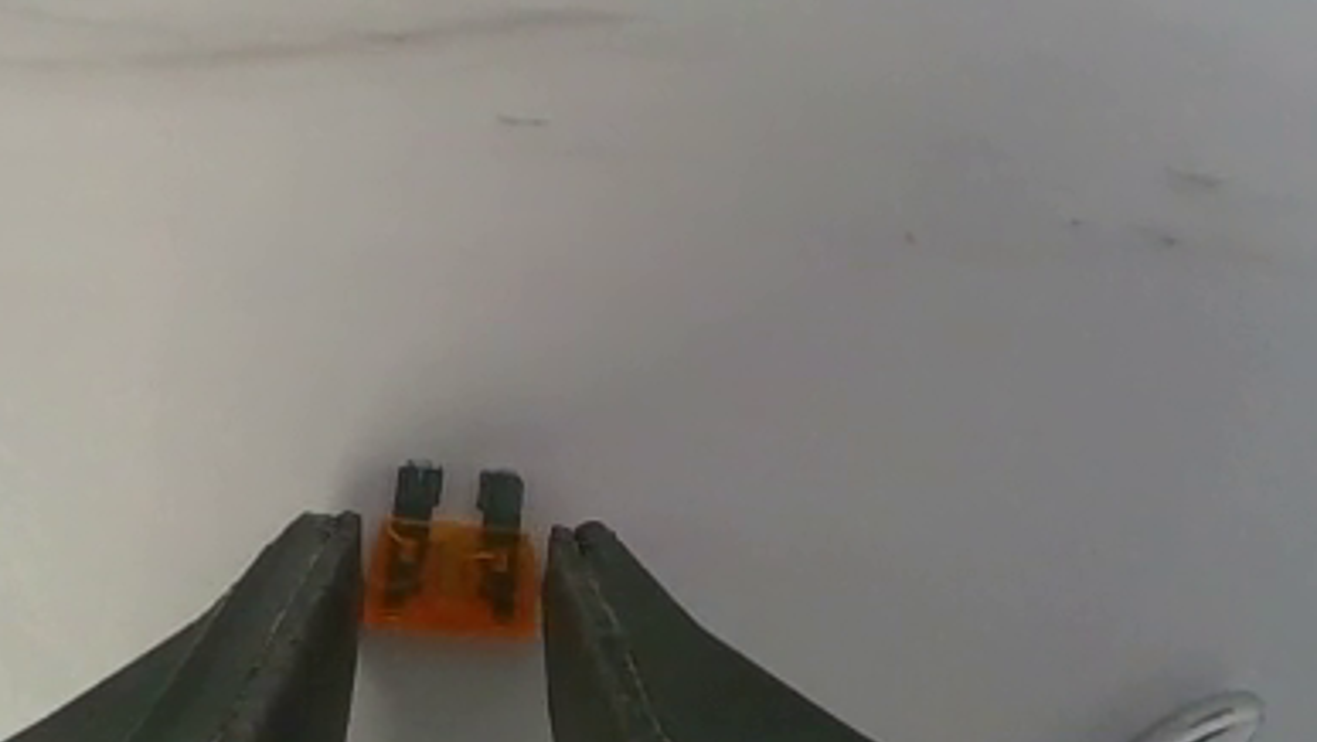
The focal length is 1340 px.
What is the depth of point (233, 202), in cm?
14.9
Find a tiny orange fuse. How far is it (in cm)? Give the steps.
Pixel: (454, 580)
Edges: (376, 545), (532, 557)
Size in pixels = √((532 - 376)² + (557 - 545)²) = 156 px
Actual size ≈ 1.7 cm
Depth = focal length · actual size / size in pixels = 1340 · 1.7 / 156 = 14.6 cm
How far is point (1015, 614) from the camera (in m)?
0.15
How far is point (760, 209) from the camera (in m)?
0.15
